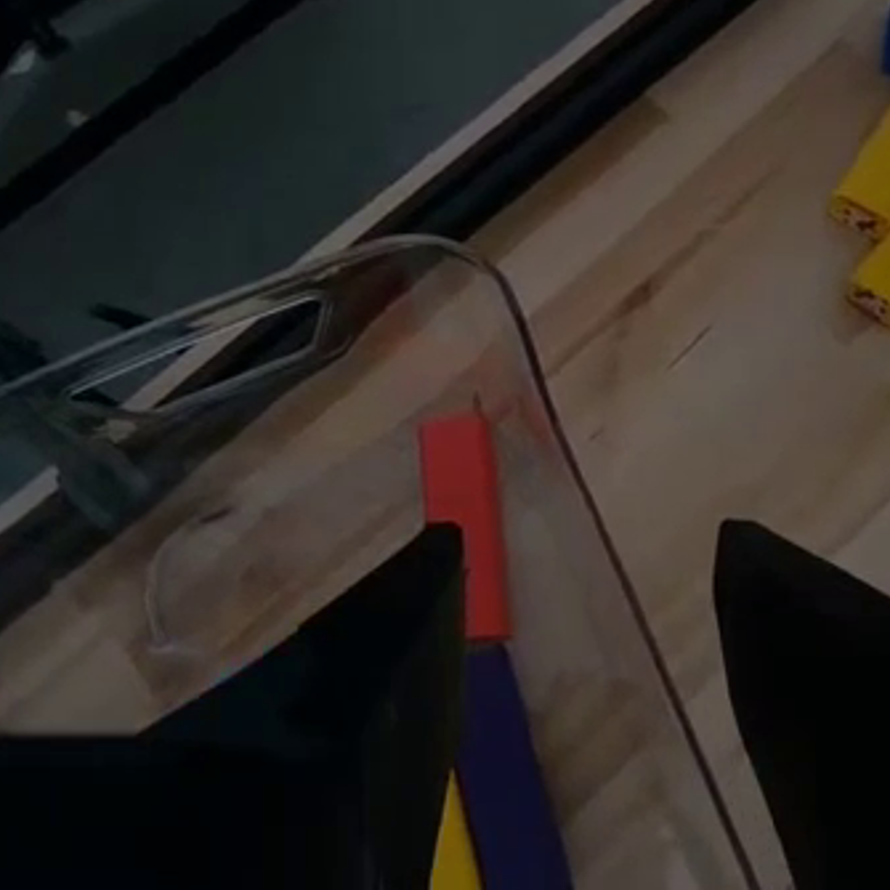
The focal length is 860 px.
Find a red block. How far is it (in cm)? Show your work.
Position in the image: (455, 442)
Opposite edges: (454, 419), (474, 639)
Apparent size = √((474 − 454)² + (639 − 419)²) = 221 px
Actual size ≈ 7.4 cm
Distance = focal length × actual size / apparent size = 860 × 7.4 / 221 = 28.8 cm
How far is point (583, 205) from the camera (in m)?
0.341
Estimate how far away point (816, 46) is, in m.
0.354
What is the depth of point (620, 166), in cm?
34.5
